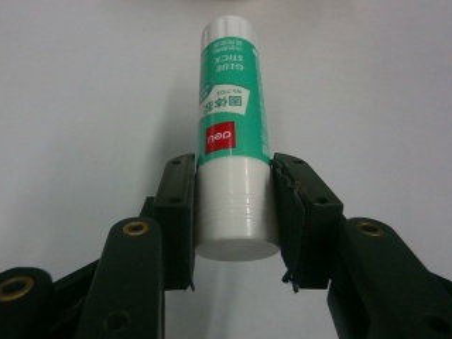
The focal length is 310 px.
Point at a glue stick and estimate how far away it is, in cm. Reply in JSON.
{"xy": [235, 215], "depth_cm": 7.5}
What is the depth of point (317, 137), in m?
0.18
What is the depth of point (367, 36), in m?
0.23
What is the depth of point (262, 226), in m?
0.08
